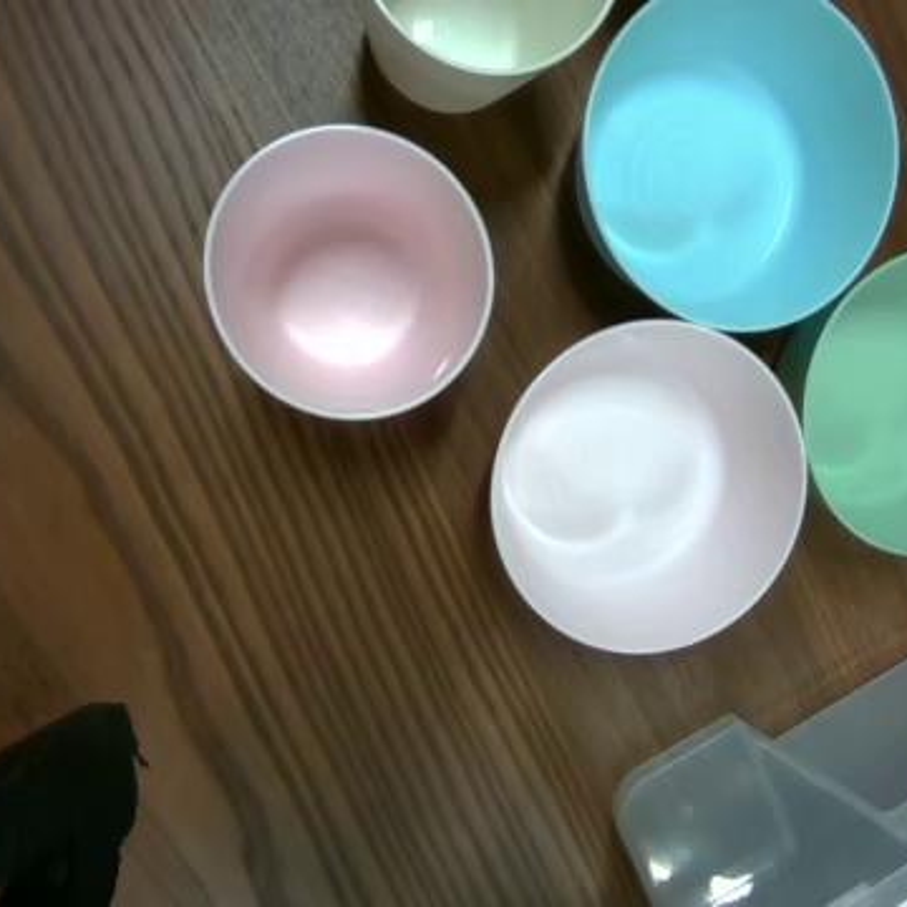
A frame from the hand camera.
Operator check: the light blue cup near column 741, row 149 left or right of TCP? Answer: right
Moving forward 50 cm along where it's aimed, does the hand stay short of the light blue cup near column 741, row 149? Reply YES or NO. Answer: NO
